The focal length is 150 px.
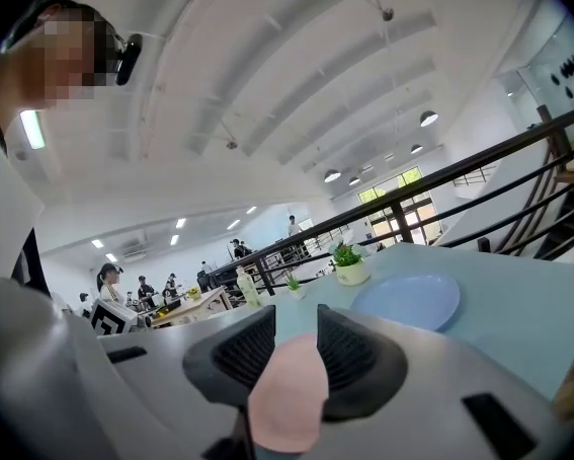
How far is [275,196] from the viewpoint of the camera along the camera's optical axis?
4.466 meters

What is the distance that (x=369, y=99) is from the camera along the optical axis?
3.004 m

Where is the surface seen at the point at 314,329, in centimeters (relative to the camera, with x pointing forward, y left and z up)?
(36.6, -7.1, -26.9)

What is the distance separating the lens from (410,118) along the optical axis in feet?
11.661

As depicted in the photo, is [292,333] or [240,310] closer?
[292,333]

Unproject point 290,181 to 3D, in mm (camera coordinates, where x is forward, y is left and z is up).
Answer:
(5217, -96, 1679)

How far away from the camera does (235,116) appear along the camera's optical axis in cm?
268.7

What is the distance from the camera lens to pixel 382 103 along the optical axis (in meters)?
3.181

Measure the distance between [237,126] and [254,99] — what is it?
72.6cm

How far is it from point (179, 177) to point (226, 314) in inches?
116.05

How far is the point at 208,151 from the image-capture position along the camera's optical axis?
307.6 centimetres

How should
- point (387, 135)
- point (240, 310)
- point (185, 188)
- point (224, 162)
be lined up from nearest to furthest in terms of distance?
point (240, 310), point (185, 188), point (224, 162), point (387, 135)

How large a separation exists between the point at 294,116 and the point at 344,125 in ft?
5.675

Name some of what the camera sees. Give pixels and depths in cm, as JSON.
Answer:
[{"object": "blue plate", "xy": [407, 300], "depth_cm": 28.2}]

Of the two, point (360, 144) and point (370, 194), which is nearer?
point (360, 144)

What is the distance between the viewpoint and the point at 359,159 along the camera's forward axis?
18.515 feet

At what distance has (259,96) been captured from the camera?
8.089 feet

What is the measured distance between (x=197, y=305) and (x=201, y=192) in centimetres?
229.3
